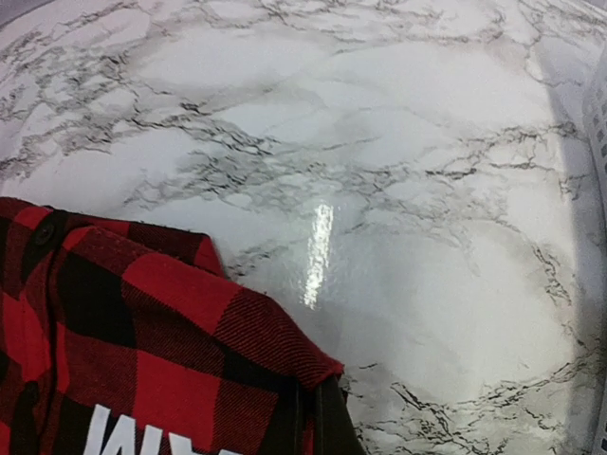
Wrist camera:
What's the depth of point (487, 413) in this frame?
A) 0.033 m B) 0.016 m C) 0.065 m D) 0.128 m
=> D) 0.128 m
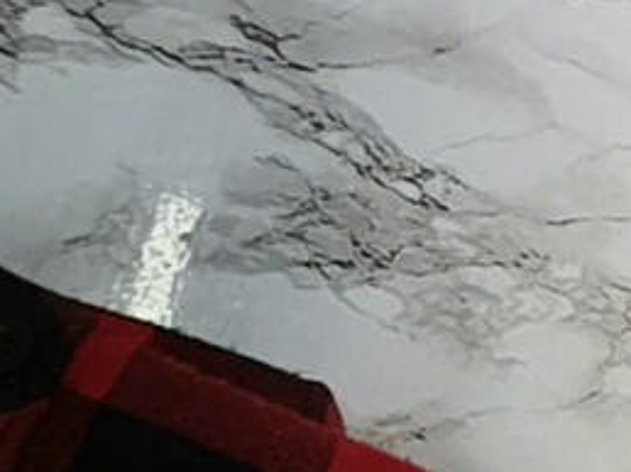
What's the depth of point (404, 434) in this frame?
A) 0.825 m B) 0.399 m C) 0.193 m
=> C) 0.193 m
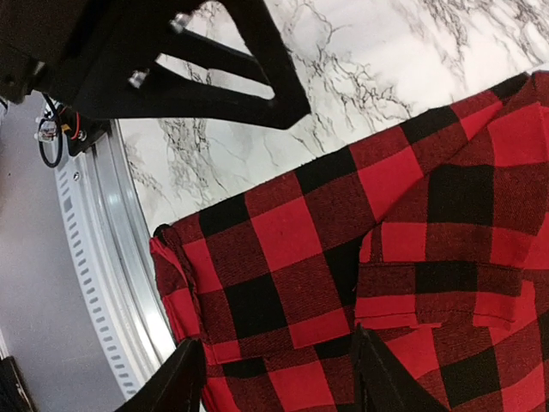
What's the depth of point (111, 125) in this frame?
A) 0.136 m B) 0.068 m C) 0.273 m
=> C) 0.273 m
